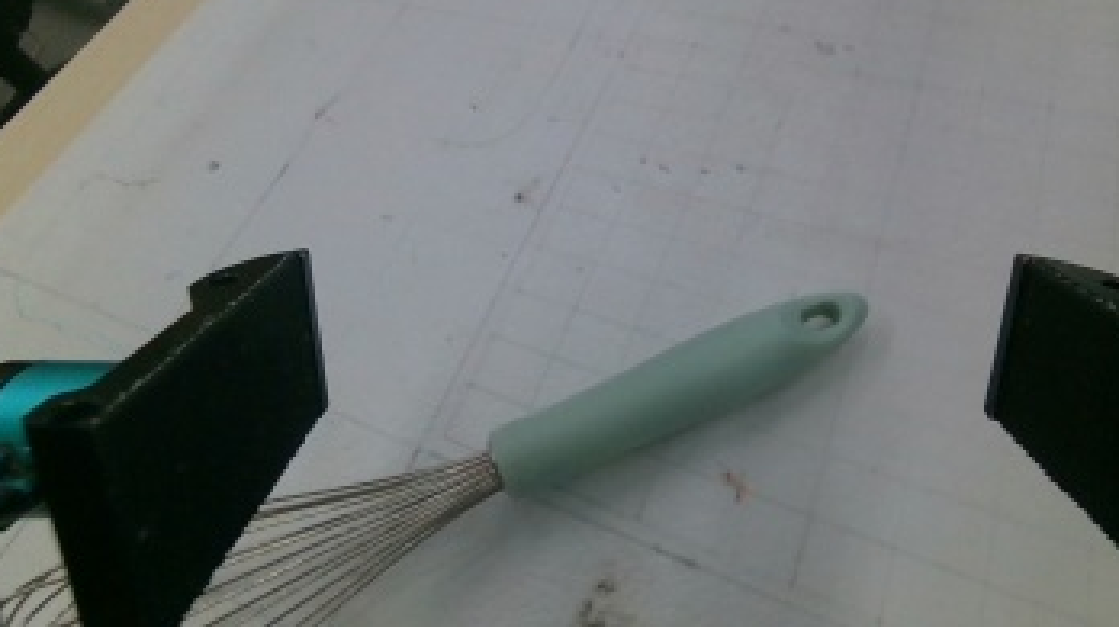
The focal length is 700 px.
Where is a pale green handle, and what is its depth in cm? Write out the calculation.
Position in the image: (728, 364)
Opposite edges: (500, 470), (863, 305)
Size in the image = sqrt((863 - 500)**2 + (470 - 305)**2) = 399 px
True size ~ 12.5 cm
Depth = focal length * true size / size in the image = 700 * 12.5 / 399 = 21.9 cm
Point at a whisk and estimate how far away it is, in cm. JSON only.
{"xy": [326, 538], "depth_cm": 22.8}
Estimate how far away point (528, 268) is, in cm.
27.1
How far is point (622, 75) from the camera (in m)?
0.32
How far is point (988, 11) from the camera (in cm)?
29.9
